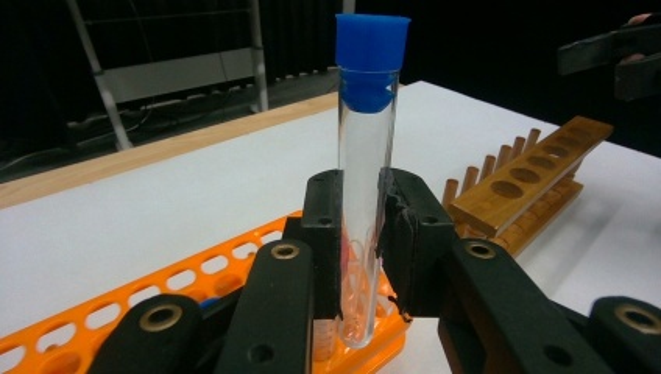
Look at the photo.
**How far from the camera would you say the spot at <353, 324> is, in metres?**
About 0.099 metres.

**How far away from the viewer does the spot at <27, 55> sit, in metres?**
Looks like 1.221 metres.

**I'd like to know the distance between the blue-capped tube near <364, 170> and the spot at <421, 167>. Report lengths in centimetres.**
Looks like 36.9 centimetres.

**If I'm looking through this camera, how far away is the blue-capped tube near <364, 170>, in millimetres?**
77 millimetres or so.

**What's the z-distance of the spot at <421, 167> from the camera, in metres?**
It's 0.429 metres away.

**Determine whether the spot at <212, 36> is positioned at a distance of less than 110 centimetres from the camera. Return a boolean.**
False

